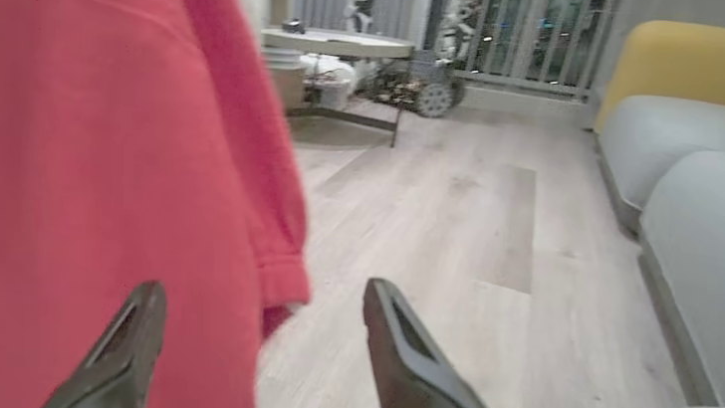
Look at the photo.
The distance from the camera to pixel x=378, y=125 is 8.3 feet.
The camera is separated from pixel x=358, y=61 by 11.6 feet.
Of pixel x=393, y=174 and pixel x=705, y=217, the one nearer the lens is pixel x=705, y=217.
Measured from the camera, pixel x=709, y=197 is 4.3 feet away.
